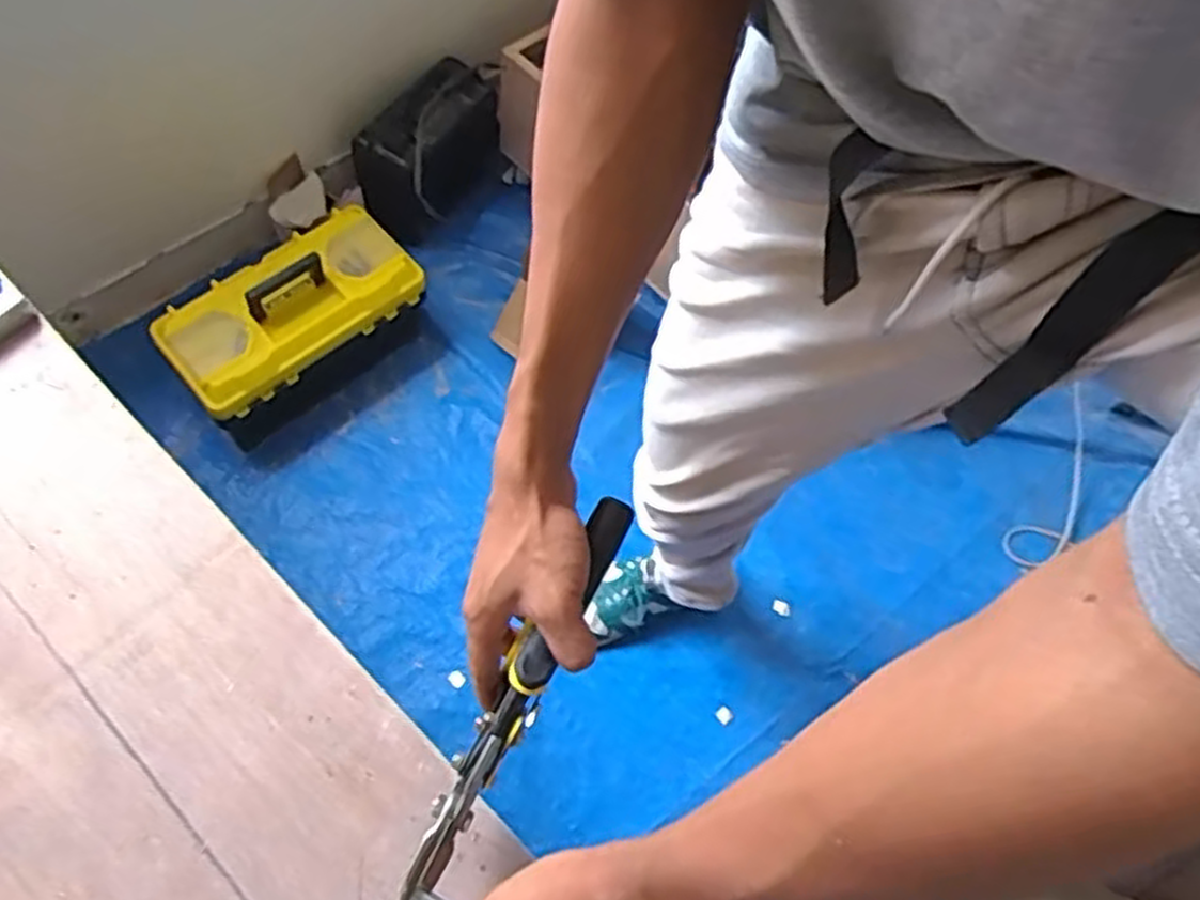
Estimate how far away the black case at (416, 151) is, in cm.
155.3
